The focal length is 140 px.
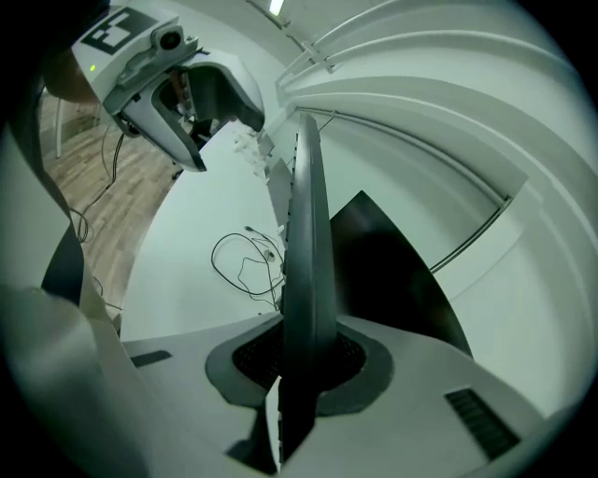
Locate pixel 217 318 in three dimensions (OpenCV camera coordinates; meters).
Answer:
(-0.227, 0.213, 0.331)

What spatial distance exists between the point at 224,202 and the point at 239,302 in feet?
1.630

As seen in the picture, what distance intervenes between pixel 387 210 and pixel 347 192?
12.26 inches

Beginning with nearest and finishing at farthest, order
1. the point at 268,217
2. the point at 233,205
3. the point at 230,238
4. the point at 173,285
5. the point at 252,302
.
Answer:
the point at 173,285
the point at 252,302
the point at 230,238
the point at 233,205
the point at 268,217

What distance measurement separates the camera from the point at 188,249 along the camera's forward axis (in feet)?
1.257

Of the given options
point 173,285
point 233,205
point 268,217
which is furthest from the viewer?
point 268,217

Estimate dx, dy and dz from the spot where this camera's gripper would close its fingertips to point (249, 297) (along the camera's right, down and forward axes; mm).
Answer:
(-163, 135, 340)

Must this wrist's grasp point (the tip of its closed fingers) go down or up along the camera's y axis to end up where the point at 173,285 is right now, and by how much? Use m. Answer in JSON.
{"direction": "down", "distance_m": 0.063}

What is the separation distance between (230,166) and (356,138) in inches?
40.97

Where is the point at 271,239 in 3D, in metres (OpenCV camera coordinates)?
(-0.146, -0.013, 0.728)

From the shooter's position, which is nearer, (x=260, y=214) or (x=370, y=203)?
(x=370, y=203)

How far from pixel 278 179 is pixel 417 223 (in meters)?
0.942

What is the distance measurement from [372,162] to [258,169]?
100.1 centimetres

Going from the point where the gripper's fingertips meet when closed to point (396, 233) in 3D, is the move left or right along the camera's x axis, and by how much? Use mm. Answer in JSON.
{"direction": "right", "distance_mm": 212}

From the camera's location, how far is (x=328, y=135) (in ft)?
4.102

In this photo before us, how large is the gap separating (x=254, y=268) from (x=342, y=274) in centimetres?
35.3

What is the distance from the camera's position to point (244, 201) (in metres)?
0.775

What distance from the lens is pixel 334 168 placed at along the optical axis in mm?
1052

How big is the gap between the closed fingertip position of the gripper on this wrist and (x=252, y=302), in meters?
0.397

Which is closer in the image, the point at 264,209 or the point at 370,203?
the point at 370,203

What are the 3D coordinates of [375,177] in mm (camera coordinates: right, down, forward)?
(477, -405, 782)

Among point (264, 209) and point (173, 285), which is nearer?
point (173, 285)

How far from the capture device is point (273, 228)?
0.804 m

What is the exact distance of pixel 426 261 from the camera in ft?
1.625

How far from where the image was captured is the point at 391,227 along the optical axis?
272 mm

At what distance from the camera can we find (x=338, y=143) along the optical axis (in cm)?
110.5

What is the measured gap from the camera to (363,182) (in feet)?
2.744
